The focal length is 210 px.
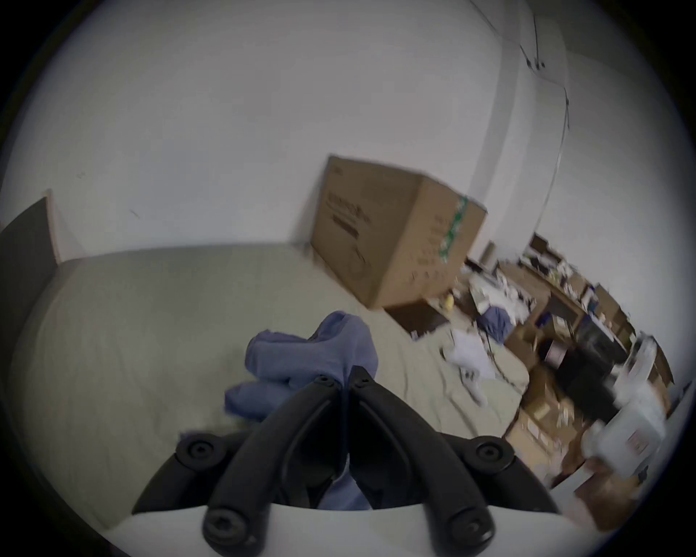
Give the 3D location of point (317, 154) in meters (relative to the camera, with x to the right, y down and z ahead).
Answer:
(-0.153, -0.616, 0.892)

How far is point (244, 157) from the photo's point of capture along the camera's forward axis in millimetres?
722

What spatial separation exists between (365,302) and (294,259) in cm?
38.7

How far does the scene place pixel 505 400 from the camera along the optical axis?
0.454m

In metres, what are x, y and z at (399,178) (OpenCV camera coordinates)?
(0.147, -0.290, 0.534)

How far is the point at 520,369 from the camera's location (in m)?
0.595

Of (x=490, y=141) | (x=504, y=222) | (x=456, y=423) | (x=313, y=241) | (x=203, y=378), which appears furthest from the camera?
(x=504, y=222)

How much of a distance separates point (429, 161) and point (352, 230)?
0.992 m

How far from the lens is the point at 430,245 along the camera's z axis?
0.666m

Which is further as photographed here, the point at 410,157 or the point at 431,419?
the point at 410,157

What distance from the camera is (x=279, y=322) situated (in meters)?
0.542

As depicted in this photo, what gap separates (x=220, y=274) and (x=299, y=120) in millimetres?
757

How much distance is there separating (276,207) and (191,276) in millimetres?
539

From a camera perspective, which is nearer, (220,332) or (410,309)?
(220,332)

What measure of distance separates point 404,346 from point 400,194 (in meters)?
0.447

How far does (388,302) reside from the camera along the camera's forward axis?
0.740 meters

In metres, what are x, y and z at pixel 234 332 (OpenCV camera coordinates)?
(-0.288, 0.134, 0.460)

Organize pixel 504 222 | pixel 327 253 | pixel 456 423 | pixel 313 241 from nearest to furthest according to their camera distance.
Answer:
1. pixel 456 423
2. pixel 327 253
3. pixel 313 241
4. pixel 504 222

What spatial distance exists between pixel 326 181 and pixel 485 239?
1.446 metres

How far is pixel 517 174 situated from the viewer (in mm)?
1291

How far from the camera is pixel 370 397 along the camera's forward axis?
7.6cm

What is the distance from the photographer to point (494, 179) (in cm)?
123.5

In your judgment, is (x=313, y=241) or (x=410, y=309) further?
(x=313, y=241)
